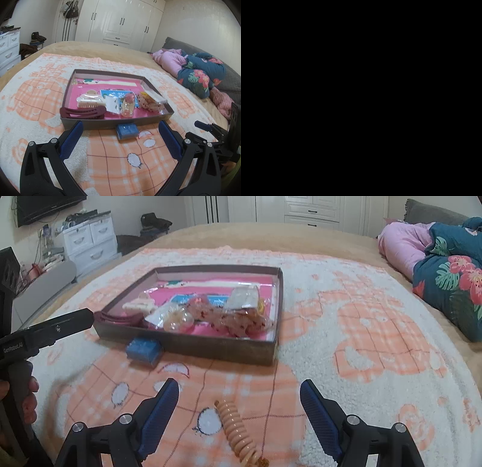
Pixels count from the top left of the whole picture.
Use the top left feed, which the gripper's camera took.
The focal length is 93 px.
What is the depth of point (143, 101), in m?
0.254
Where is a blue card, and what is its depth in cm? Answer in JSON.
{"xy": [108, 93], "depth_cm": 29.3}
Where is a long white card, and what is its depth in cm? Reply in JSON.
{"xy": [114, 83], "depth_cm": 35.7}
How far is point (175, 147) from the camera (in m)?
0.064
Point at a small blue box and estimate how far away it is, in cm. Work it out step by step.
Position in the image: (127, 130)
Edges: (116, 133), (138, 129)
Span in the image = sqrt((138 - 116)**2 + (133 - 129)**2) = 22 px
Actual span ~ 4.5 cm
Distance = focal length * actual span / span in the image = 93 * 4.5 / 22 = 19.0 cm
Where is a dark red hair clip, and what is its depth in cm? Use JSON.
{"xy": [82, 112], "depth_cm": 18.7}
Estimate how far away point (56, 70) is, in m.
0.327
